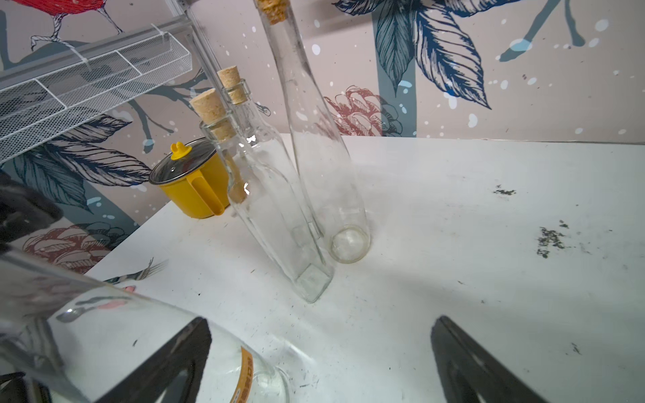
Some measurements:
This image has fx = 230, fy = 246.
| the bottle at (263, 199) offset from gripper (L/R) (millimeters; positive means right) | -58 |
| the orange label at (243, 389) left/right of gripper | left |
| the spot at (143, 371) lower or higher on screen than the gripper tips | lower |
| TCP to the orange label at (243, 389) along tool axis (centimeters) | 3 |
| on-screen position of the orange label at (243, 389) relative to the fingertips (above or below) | below |
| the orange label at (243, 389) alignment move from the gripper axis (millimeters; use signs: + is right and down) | (-61, 112) |
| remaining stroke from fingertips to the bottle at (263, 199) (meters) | 0.13 |
